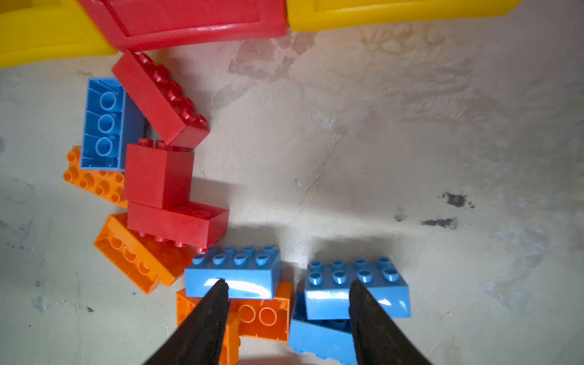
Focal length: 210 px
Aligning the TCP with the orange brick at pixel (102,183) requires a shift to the left.
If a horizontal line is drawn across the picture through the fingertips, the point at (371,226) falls above it.
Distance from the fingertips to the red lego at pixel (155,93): 14.7 cm.
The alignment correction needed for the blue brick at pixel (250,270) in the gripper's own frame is 2.4 cm to the left and 2.6 cm down.
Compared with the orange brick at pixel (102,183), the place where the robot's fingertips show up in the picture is lower.
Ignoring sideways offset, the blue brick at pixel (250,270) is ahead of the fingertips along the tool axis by 3.7 cm.
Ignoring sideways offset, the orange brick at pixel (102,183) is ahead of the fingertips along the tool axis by 9.7 cm.
